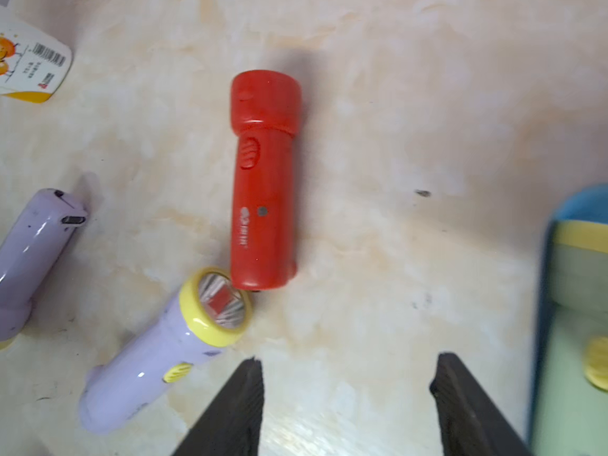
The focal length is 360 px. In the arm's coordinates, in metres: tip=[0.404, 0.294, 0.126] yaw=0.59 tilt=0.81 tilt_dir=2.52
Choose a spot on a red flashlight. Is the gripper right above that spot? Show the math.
Red flashlight: at (263, 184)
Going straight down, the gripper lands at: (422, 332)
Gap right in the picture ~ -0.084 m
Gap up in the picture ~ 0.077 m
Picture right, in the arm's axes = (cos(yaw), sin(yaw)) = (cos(0.59), sin(0.59)) = (0.831, 0.556)
Picture up, in the arm's axes = (-sin(yaw), cos(yaw)) = (-0.556, 0.831)
Move = gap right * picture right + gap up * picture up = -0.084 * (0.831, 0.556) + 0.077 * (-0.556, 0.831) = (-0.113, 0.017) m
Target = tip + move = (0.404, 0.294) + (-0.113, 0.017) = (0.291, 0.311) m
Distance to move = sqrt((-0.113)**2 + 0.017**2) = 0.114 m
Lined up (within 0.02 m)? 0.114 >= 0.02, so no
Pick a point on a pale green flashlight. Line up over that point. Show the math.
Pale green flashlight: at (607, 354)
Going straight down, the gripper lands at: (422, 332)
Gap right in the picture ~ 0.077 m
Gap up in the picture ~ -0.001 m
Picture right, in the arm's axes = (cos(yaw), sin(yaw)) = (cos(0.59), sin(0.59)) = (0.831, 0.556)
Picture up, in the arm's axes = (-sin(yaw), cos(yaw)) = (-0.556, 0.831)
Move = gap right * picture right + gap up * picture up = 0.077 * (0.831, 0.556) + (-0.001) * (-0.556, 0.831) = (0.065, 0.042) m
Target = tip + move = (0.404, 0.294) + (0.065, 0.042) = (0.469, 0.336) m
Distance to move = sqrt(0.065**2 + 0.042**2) = 0.077 m
Lined up already (within 0.02 m)? 0.077 >= 0.02, so no
